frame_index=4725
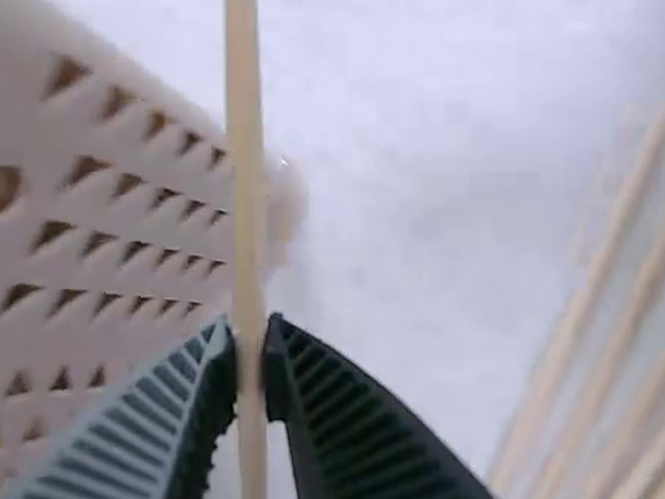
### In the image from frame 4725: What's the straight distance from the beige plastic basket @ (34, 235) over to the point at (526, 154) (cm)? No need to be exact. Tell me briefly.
About 15 cm apart.

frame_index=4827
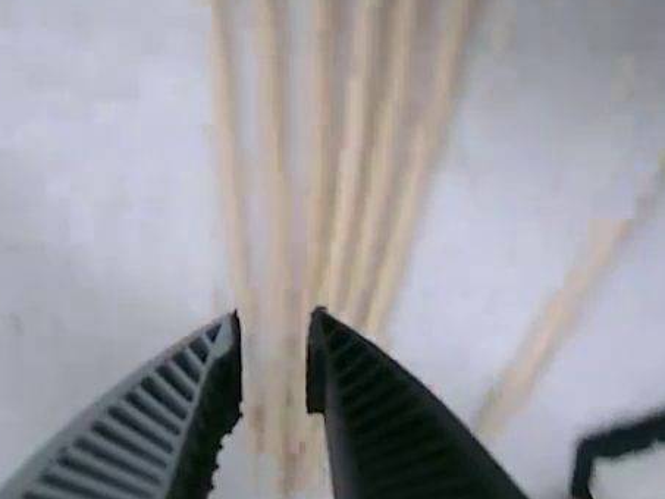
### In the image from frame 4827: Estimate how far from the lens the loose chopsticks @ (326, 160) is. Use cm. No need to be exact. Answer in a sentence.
The loose chopsticks @ (326, 160) sit about 17 cm away.

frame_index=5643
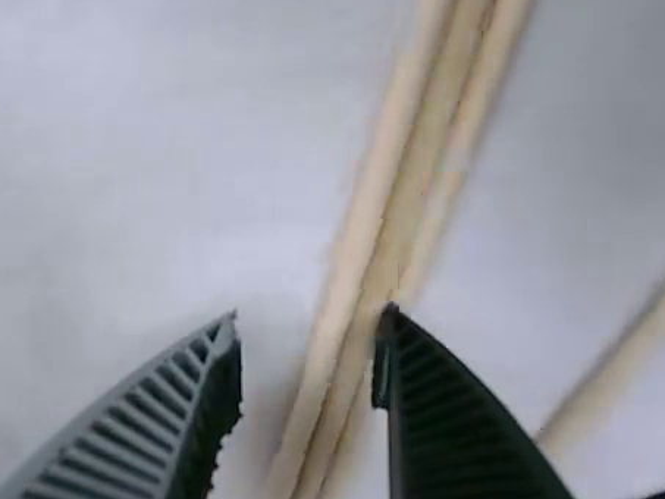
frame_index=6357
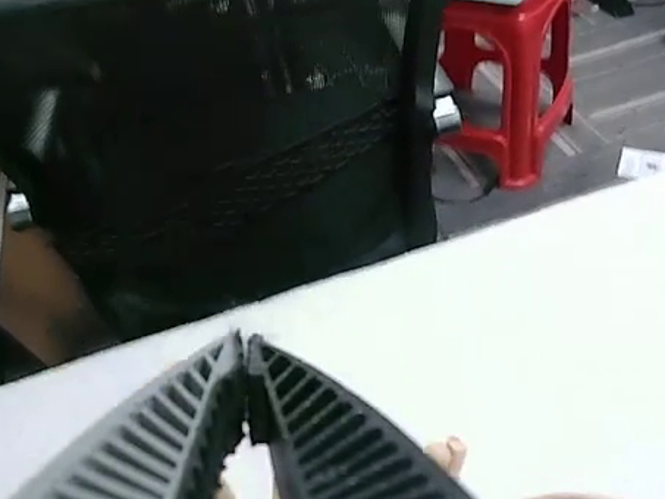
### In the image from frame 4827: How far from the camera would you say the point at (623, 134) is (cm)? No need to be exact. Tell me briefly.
Roughly 16 cm from the viewpoint.

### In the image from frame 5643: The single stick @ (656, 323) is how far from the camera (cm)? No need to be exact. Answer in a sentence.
I'd estimate 14 cm.

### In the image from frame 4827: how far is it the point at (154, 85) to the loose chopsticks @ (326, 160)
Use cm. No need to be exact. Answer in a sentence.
It comes to 5 cm.

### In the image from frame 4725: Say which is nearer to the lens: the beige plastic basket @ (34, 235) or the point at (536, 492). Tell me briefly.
the beige plastic basket @ (34, 235)

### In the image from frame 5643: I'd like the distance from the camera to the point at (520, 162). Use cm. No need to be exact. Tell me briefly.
Roughly 12 cm.

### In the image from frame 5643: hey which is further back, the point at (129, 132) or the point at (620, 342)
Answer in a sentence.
That would be the point at (620, 342).

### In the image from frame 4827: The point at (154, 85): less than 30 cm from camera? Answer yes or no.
Yes.

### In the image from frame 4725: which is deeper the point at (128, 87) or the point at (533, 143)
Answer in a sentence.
The point at (533, 143) sits farther back.

